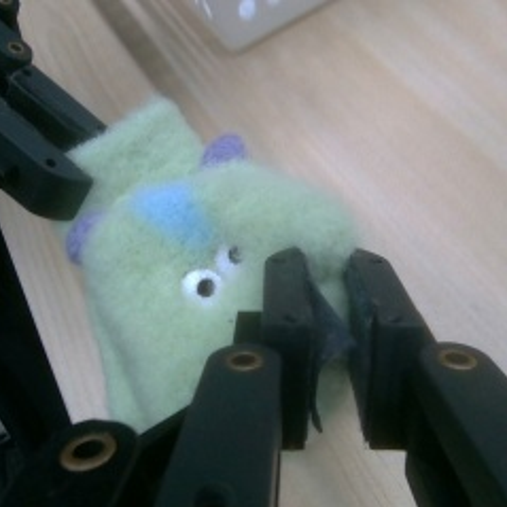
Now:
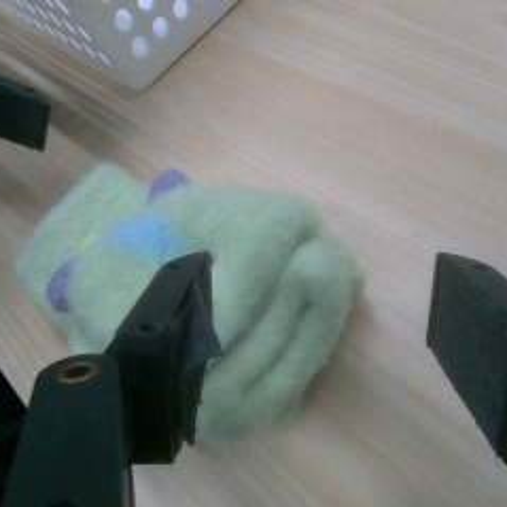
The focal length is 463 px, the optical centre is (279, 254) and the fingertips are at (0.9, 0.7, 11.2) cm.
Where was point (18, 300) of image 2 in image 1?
[48, 230]
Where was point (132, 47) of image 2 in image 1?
[240, 7]
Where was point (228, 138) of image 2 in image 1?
[309, 134]
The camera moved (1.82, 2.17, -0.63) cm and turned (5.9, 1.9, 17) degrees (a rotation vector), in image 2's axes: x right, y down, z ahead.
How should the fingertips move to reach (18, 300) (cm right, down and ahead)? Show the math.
Match in image 1: (48, 230)
Lens distortion: small
Corrected for the turn = (48, 230) rotated by (-5.9, -1.9, -17) degrees = (37, 350)
Disparity in y = 350 - 300 = 50 px
Pixels from centre = 350 - 254 = 96 px
Depth = (focal length * move down - pixels from centre * move ahead) / disparity = (463 * 2.17 - 96 * (-0.63)) / 50 = (1004.71 - (-60.48)) / 50 = 1065.19 / 50 = 21.3 cm
Right of the camera ~ -12.2 cm
Down from the camera ~ 2.1 cm
Offset = (right, down, depth) - fingertips = (-12.2, 2.1, 21.3) - (0.9, 0.7, 11.2) = (-13.1, 1.4, 10.1) cm
Between the fingers? no
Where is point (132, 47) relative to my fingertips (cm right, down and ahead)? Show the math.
Match in image 1: (240, 7)
Lens distortion: small
Corrected for the turn = (240, 7) rotated by (-5.9, -1.9, -17) degrees = (166, 87)
Disparity in y = 87 - 47 = 40 px
Pixels from centre = 87 - 254 = -167 px
Depth = (focal length * move down - pixels from centre * move ahead) / disparity = (463 * 2.17 - (-167) * (-0.63)) / 40 = (1004.71 - 105.21) / 40 = 899.5 / 40 = 22.5 cm
Right of the camera = (x - centre x) * depth / focal length = (132 - 279) * 22.5 / 463 = -7.1 cm
Down from the camera = (y - centre y) * depth / focal length = (47 - 254) * 22.5 / 463 = -10.1 cm
Offset = (right, down, depth) - fingertips = (-7.1, -10.1, 22.5) - (0.9, 0.7, 11.2) = (-8.0, -10.8, 11.3) cm
Between the fingers? no
